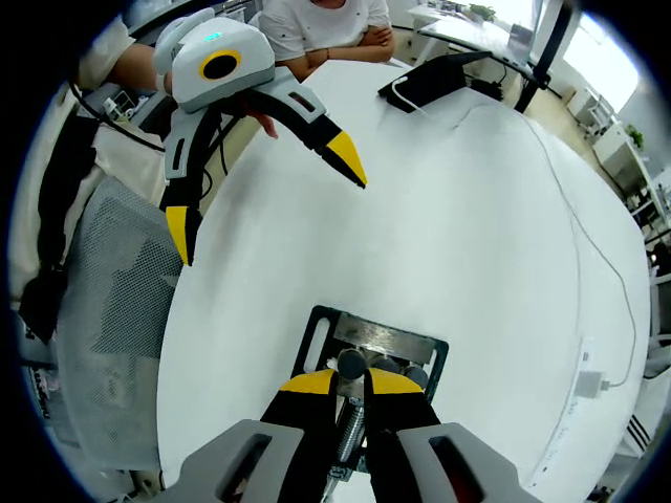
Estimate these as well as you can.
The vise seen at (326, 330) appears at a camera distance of 202 millimetres.
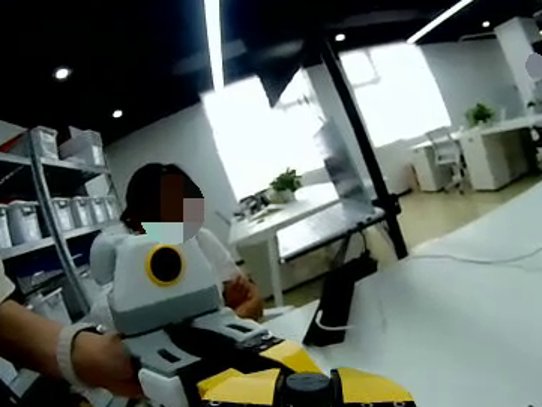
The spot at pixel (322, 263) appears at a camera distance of 3362 millimetres.
